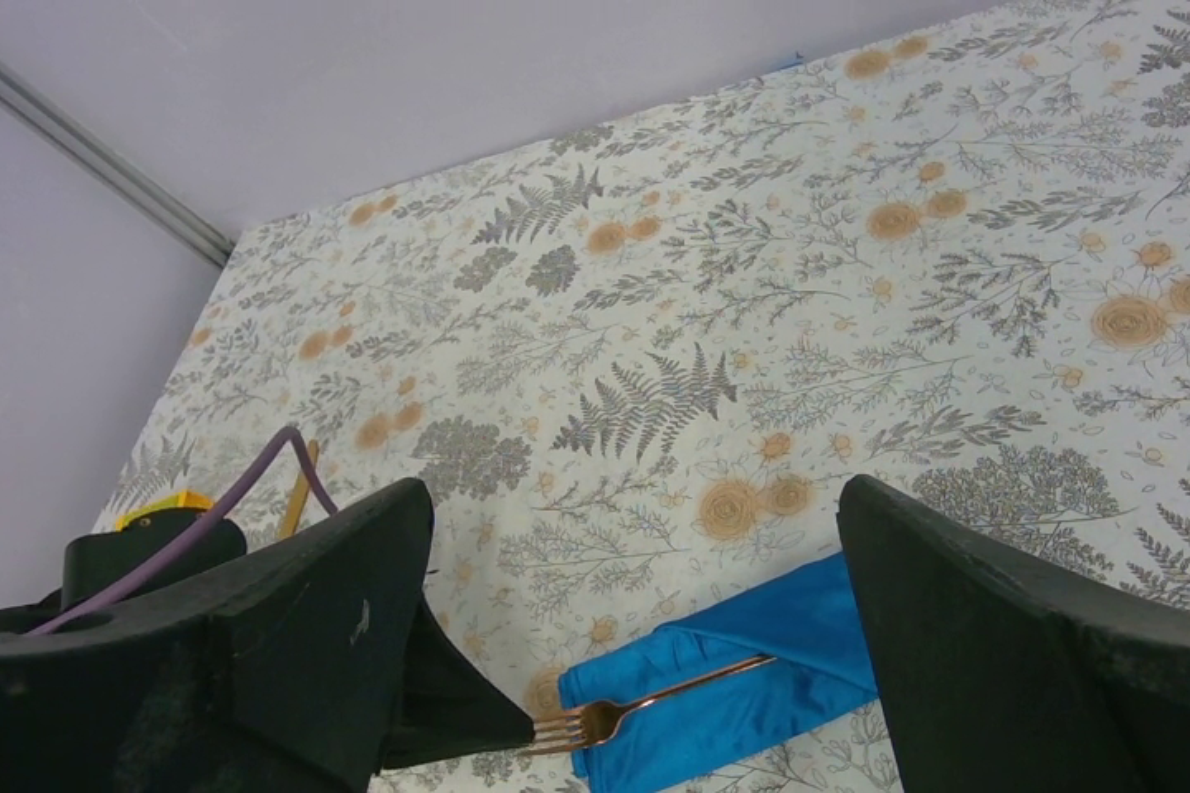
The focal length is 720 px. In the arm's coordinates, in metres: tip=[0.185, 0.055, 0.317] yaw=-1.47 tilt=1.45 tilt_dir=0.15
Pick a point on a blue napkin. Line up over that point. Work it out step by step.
Blue napkin: at (789, 618)
Going straight down, the gripper lands at: (865, 720)
Error right in the image: about -0.031 m
Error up in the image: about 0.054 m
Image right, in the arm's axes = (cos(yaw), sin(yaw)) = (cos(-1.47), sin(-1.47)) = (0.101, -0.995)
Image up, in the arm's axes = (-sin(yaw), cos(yaw)) = (0.995, 0.101)
Move = error right * image right + error up * image up = -0.031 * (0.101, -0.995) + 0.054 * (0.995, 0.101) = (0.051, 0.036) m
Goal = tip + move = (0.185, 0.055) + (0.051, 0.036) = (0.236, 0.091) m
Distance to move = sqrt(0.051^2 + 0.036^2) = 0.062 m
Lined up before moving (within 0.02 m)? 0.062 >= 0.02, so no
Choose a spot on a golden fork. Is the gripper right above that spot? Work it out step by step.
Golden fork: at (585, 726)
Going straight down, the gripper lands at: (865, 720)
Error right in the image: about -0.164 m
Error up in the image: about 0.006 m
Image right, in the arm's axes = (cos(yaw), sin(yaw)) = (cos(-1.47), sin(-1.47)) = (0.101, -0.995)
Image up, in the arm's axes = (-sin(yaw), cos(yaw)) = (0.995, 0.101)
Move = error right * image right + error up * image up = -0.164 * (0.101, -0.995) + 0.006 * (0.995, 0.101) = (-0.011, 0.164) m
Goal = tip + move = (0.185, 0.055) + (-0.011, 0.164) = (0.174, 0.219) m
Distance to move = sqrt((-0.011)^2 + 0.164^2) = 0.164 m
Lined up (within 0.02 m)? 0.164 >= 0.02, so no
